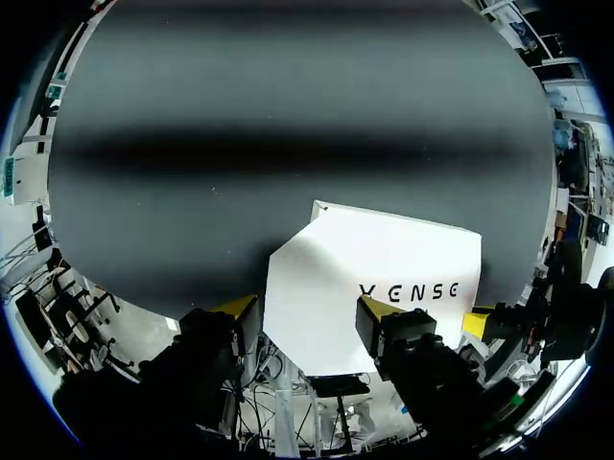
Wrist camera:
How far does the spot at pixel column 440, row 240 lie from the point of view of this shot?
A. 11 centimetres
B. 16 centimetres
=> B
Report the point-to-point distance between the spot at pixel column 460, row 143 and the spot at pixel column 347, row 147.
A. 15 centimetres
B. 8 centimetres
=> A
Kindly provide the distance between the spot at pixel column 440, row 240 and the spot at pixel column 216, row 120.
A. 12 centimetres
B. 48 centimetres
C. 24 centimetres
D. 6 centimetres
=> C
Depth to the spot at pixel column 216, row 120, please.
A. 16 centimetres
B. 11 centimetres
C. 7 centimetres
=> A
